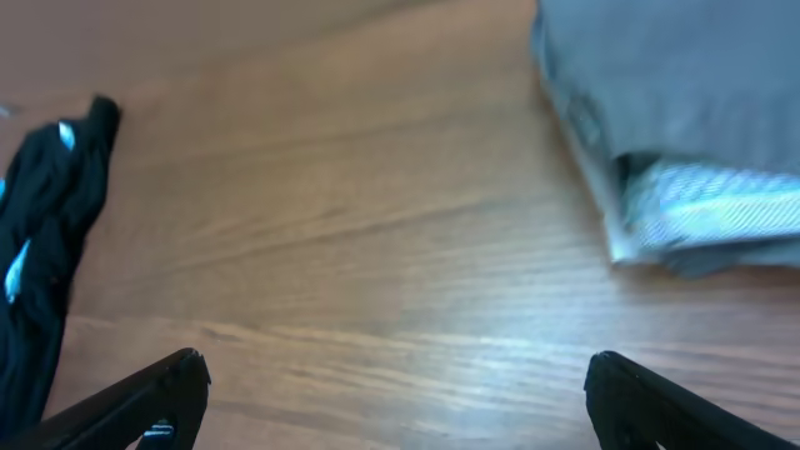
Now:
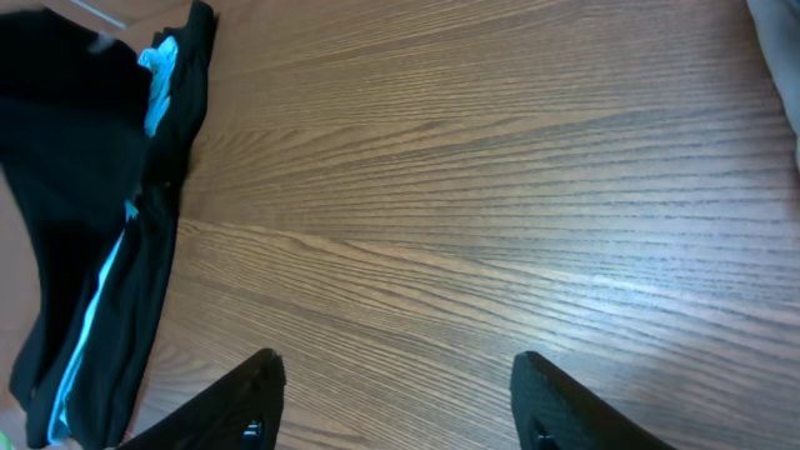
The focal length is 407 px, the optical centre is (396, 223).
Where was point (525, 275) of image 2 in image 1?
[425, 343]
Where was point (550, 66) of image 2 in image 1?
[430, 163]
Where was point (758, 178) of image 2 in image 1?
[585, 248]
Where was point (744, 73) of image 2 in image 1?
[565, 170]
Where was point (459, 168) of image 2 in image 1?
[361, 250]
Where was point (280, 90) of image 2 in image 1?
[187, 182]
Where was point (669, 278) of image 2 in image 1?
[535, 333]
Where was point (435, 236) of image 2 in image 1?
[343, 315]
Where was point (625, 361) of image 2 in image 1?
[511, 411]
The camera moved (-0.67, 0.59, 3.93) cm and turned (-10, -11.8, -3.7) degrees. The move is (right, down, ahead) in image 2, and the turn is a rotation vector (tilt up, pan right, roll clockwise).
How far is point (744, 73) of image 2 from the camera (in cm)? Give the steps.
In image 1: (565, 170)
Lens distortion: small
Without the rotation = (565, 170) rotated by (10, 11.8, 3.7) degrees = (690, 100)
Parallax in x = 690 − 744 = -54 px
Pixels from centre = 690 − 396 = 294 px
Depth = (focal length × move right − pixels from centre × move ahead) / parallax = (407 × (-0.67) − 294 × 3.93) / (-54) = (-272.69 − 1155.42) / (-54) = -1428.11 / (-54) = 26.4 cm
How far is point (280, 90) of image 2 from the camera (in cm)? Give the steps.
In image 1: (187, 182)
Lens distortion: small
Without the rotation = (187, 182) rotated by (10, 11.8, 3.7) degrees = (284, 104)
Parallax in y = 104 − 90 = 14 px
Pixels from centre = 104 − 223 = -119 px
Depth = (focal length × move down − pixels from centre × move ahead) / parallax = (407 × 0.59 − (-119) × 3.93) / 14 = (240.13 − (-467.67)) / 14 = 707.8 / 14 = 50.6 cm
